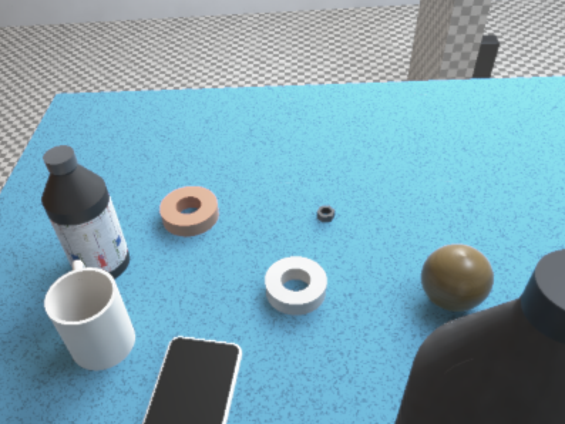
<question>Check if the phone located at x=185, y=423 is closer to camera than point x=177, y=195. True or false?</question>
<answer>true</answer>
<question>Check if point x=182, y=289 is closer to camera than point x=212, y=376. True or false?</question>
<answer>false</answer>
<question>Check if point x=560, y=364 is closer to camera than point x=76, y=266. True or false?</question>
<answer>true</answer>
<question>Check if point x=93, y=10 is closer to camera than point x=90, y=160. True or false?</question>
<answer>false</answer>
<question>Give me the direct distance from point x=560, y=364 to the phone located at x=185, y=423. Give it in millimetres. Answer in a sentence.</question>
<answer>In the real scene, point x=560, y=364 and the phone located at x=185, y=423 are separated by 350 millimetres, point to point.</answer>
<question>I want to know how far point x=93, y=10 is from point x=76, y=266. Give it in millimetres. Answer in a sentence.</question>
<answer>As the crow flies, point x=93, y=10 to point x=76, y=266 is 2314 millimetres.</answer>
